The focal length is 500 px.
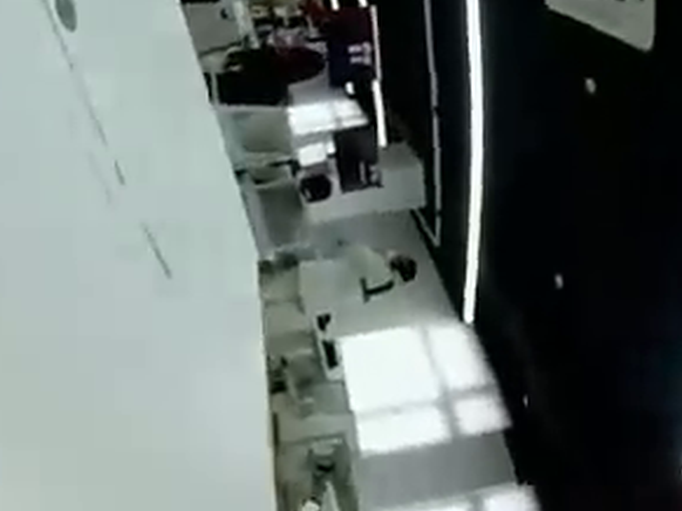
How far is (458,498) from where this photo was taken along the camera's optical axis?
169.83 inches

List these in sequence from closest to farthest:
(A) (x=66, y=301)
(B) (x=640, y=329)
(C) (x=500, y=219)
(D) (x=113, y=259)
(A) (x=66, y=301), (D) (x=113, y=259), (B) (x=640, y=329), (C) (x=500, y=219)

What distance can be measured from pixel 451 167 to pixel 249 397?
5549 millimetres

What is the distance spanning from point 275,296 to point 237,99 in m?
1.54

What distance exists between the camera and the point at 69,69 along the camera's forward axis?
0.30 m

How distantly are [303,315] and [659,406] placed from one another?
2660 millimetres

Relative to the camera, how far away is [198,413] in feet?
1.40

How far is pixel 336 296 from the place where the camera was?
3553 mm

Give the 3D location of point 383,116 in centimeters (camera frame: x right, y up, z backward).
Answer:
(61.8, 197.6, -679.9)

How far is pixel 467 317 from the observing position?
226.86 inches

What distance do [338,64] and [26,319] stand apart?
333.0cm

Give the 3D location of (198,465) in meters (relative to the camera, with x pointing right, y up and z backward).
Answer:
(-0.123, -0.179, -0.389)

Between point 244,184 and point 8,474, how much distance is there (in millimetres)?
3049

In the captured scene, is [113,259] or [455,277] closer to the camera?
[113,259]

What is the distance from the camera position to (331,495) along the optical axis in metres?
1.98

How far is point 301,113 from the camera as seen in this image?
21.806 ft

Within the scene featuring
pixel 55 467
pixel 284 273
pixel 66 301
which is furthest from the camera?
pixel 284 273

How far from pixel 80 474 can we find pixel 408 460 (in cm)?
486.5

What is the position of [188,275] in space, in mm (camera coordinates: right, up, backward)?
(-160, -18, -509)

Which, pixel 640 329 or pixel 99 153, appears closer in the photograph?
pixel 99 153

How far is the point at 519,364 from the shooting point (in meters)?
4.76

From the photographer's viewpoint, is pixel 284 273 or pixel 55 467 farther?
pixel 284 273

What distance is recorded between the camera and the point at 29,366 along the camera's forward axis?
0.620 feet
